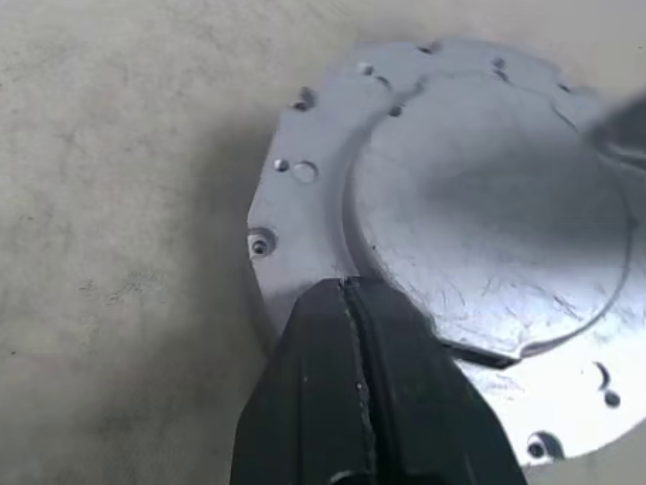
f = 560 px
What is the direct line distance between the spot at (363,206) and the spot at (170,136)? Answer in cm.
about 6.3 centimetres
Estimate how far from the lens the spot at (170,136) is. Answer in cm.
about 14.4 centimetres
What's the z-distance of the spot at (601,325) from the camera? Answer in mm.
about 112 millimetres
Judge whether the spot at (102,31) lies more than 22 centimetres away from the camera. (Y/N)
N
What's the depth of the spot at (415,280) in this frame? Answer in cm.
about 10.3 centimetres
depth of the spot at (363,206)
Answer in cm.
about 10.9 centimetres
